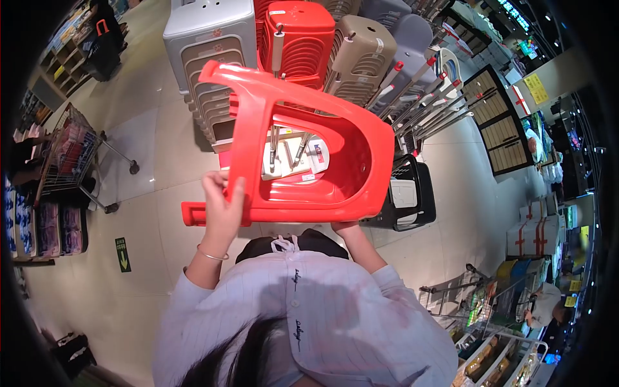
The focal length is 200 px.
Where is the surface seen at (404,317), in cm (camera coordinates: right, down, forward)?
(11.7, 15.1, 19.5)

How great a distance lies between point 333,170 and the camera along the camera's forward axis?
0.69m

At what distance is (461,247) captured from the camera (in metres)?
1.76

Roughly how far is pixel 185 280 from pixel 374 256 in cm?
42.6

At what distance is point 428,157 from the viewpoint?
179.9cm

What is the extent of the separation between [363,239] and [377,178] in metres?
0.16

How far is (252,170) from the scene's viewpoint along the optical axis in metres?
0.34

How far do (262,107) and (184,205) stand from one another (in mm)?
229

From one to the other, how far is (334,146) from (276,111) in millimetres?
237

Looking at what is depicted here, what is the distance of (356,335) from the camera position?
0.18 metres

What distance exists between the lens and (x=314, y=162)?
4.863ft

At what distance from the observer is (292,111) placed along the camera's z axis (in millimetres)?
600

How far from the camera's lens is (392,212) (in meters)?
0.87

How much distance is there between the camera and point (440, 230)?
1709 mm

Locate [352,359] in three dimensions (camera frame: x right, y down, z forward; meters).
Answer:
(0.044, 0.170, 0.153)

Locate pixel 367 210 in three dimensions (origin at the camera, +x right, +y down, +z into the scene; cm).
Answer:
(13.9, 3.4, 47.8)

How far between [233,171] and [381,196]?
1.107ft
